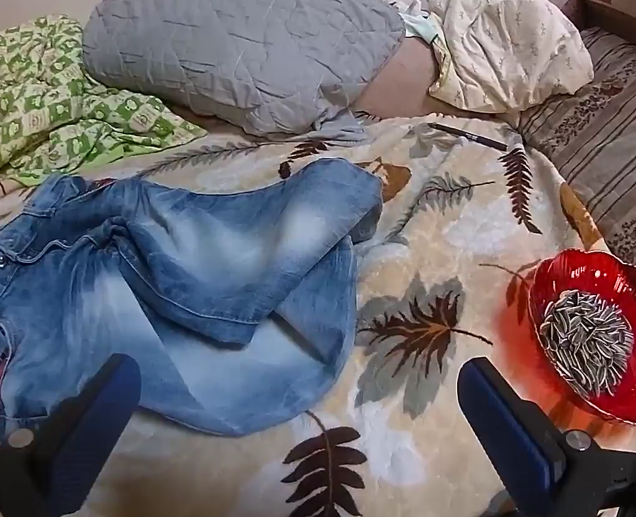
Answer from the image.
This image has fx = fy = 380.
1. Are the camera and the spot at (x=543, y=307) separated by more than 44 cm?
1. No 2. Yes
1
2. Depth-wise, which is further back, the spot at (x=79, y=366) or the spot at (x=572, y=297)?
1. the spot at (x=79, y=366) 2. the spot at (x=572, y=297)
2
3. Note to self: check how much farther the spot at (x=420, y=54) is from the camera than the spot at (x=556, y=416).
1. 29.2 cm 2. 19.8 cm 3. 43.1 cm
3
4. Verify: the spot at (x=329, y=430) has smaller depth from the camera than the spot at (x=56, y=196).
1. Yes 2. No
1
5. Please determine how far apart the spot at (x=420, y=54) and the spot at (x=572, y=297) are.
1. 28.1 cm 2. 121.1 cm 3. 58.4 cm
3
